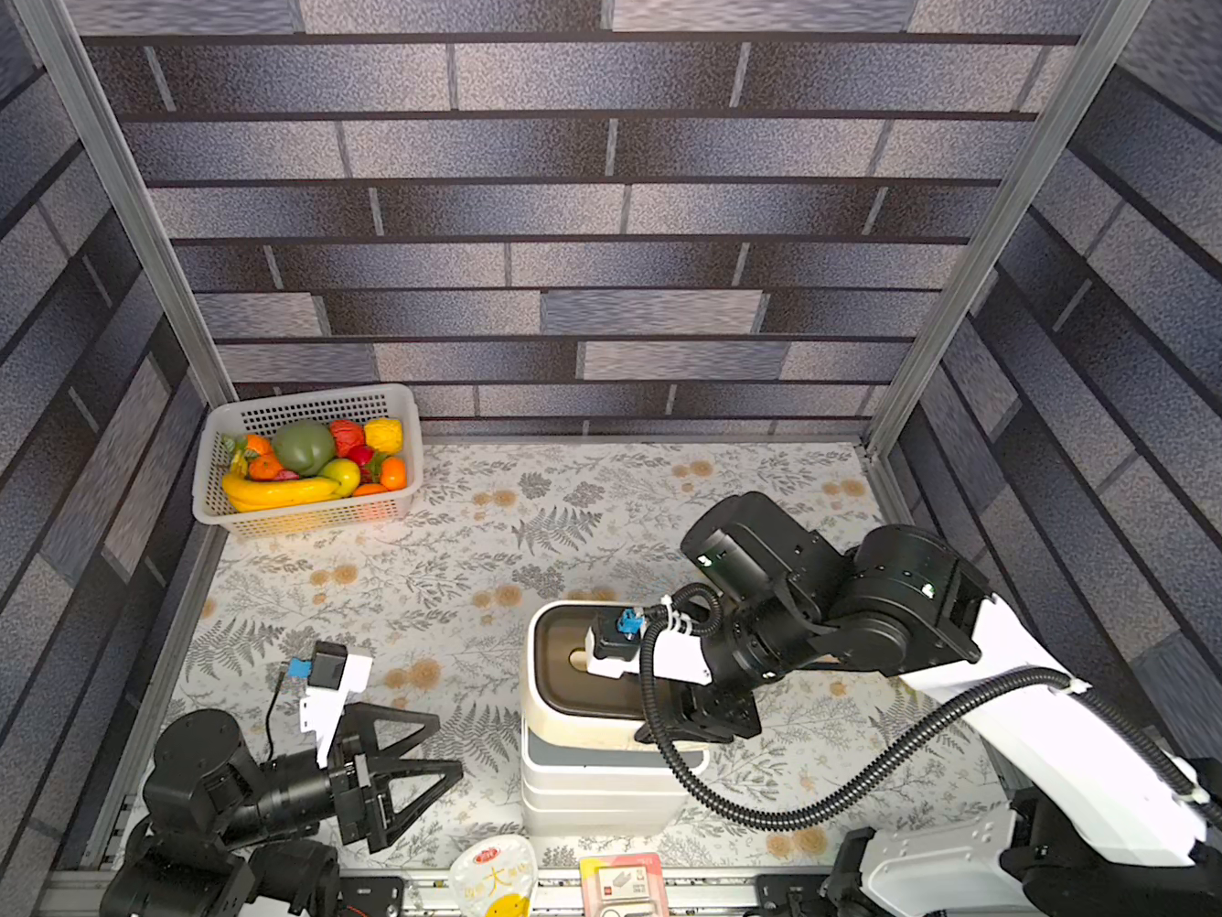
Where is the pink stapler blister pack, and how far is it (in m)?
(627, 901), 0.751 m
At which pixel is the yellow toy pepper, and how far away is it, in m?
(384, 435), 1.166 m
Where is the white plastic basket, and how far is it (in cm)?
(304, 460), 108.9 cm
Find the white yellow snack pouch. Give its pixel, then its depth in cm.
(493, 879), 69.8 cm
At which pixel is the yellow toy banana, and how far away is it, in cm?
(241, 493), 106.8 cm
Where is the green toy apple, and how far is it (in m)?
(346, 471), 1.068 m
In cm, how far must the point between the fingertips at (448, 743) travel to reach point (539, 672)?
10.5
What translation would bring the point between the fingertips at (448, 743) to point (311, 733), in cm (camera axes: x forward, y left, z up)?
-4.1, 10.8, 2.3
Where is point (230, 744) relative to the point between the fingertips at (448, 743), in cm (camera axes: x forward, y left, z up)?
-11.5, 14.1, 4.1
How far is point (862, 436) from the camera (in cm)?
127.3
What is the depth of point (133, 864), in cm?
48.2
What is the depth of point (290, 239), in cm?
96.9
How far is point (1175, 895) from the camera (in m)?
0.377
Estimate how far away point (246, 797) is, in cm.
49.9
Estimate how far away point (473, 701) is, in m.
0.917
